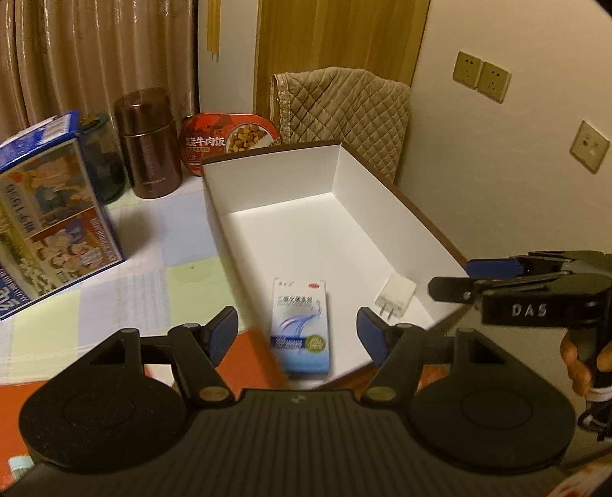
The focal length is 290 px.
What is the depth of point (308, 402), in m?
0.06
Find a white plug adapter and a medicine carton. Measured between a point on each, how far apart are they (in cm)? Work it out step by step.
White plug adapter: at (395, 297), depth ≈ 36.2 cm
Medicine carton: at (301, 332), depth ≈ 30.0 cm
Offset in the image plane ≈ 12.8 cm
Depth offset = 36.2 − 30.0 = 6.2 cm
Straight-line distance = √(offset in the image plane² + depth offset²) = √(12.8² + 6.2²) = 14.2 cm
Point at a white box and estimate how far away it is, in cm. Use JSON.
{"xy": [386, 214], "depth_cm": 41.2}
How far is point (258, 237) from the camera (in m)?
0.45
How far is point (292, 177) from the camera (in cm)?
48.1
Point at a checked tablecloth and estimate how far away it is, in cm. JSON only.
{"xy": [126, 291], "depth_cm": 35.3}
